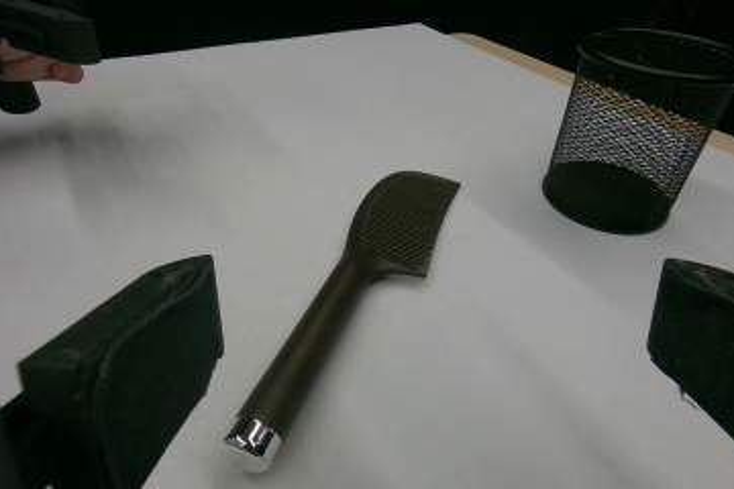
| width of the cup at (x=657, y=76) | 8 centimeters |
| the handle at (x=270, y=410)_width | 2 centimeters |
| deeper object, the comb at (x=402, y=210) vs the cup at (x=657, y=76) | the comb |
